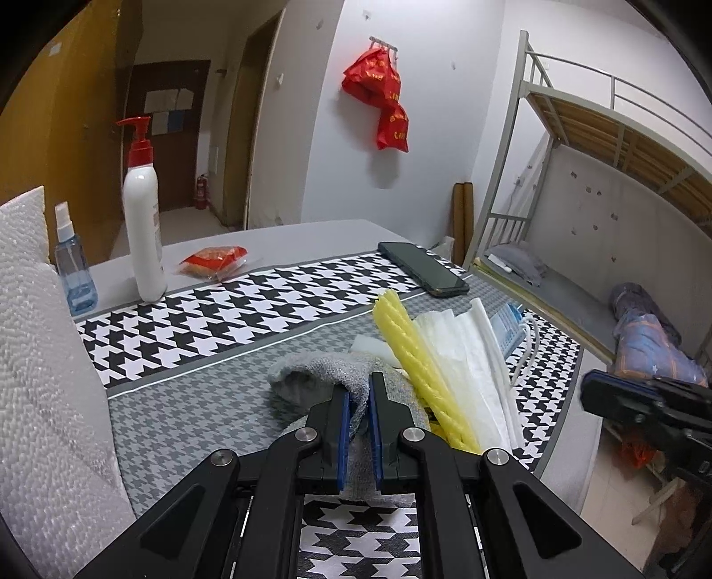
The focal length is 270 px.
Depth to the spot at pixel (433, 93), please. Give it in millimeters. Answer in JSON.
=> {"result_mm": 1337}
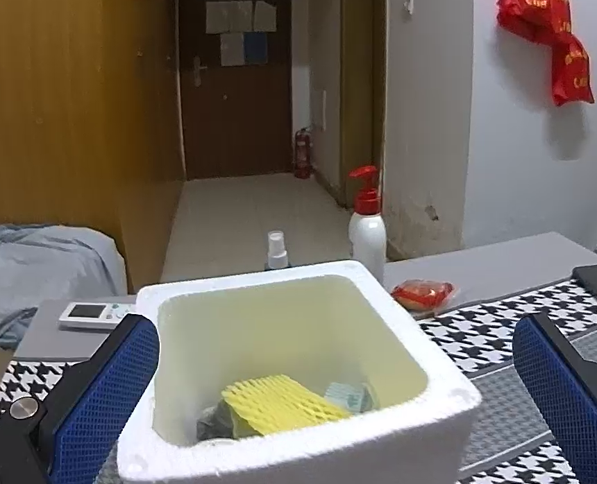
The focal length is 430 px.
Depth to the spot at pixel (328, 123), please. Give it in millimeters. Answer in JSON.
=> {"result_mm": 3287}
